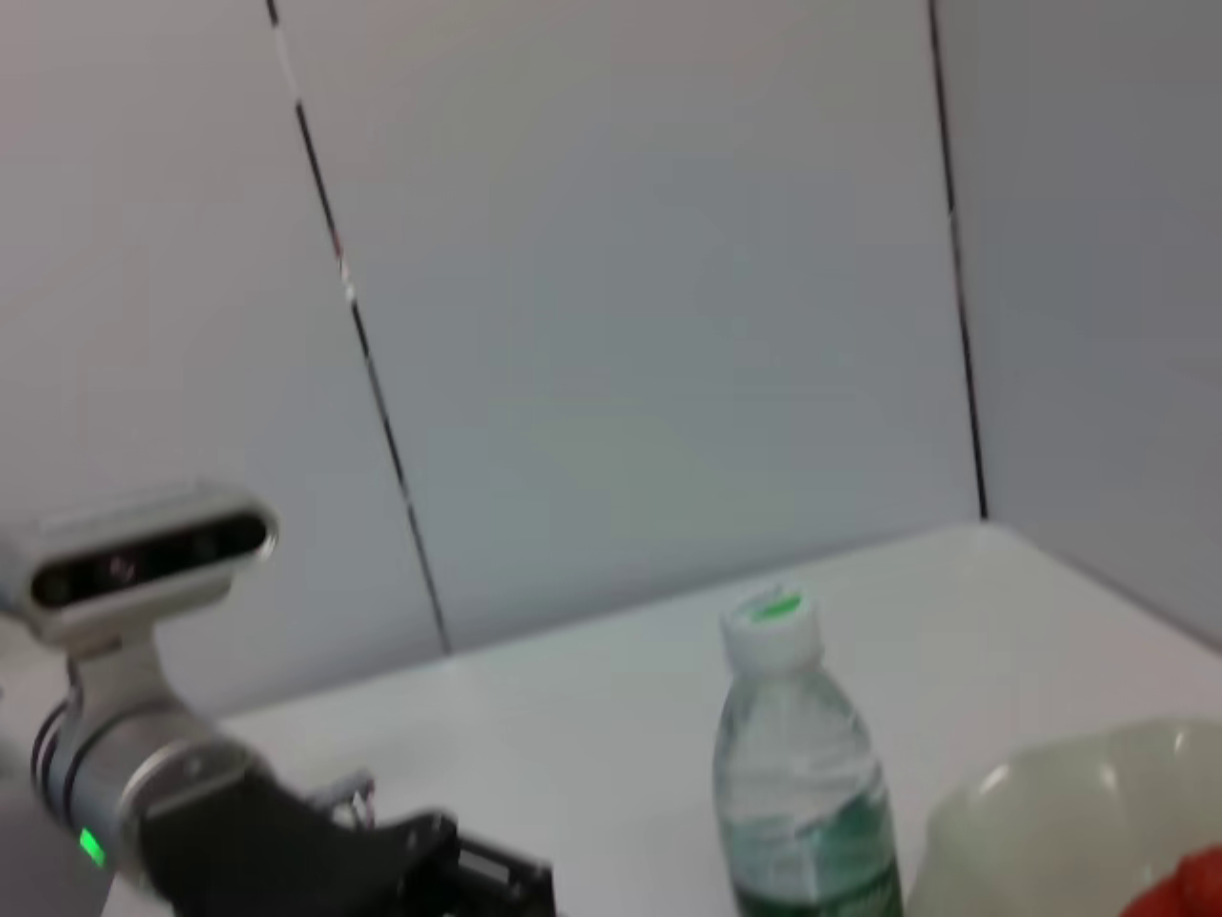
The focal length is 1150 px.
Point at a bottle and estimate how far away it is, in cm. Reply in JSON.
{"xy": [804, 810], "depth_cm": 37.8}
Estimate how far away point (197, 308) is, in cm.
72.9
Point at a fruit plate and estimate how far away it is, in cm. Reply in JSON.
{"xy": [1079, 822], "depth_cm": 46.4}
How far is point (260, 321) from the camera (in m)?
0.738
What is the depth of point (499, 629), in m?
0.826
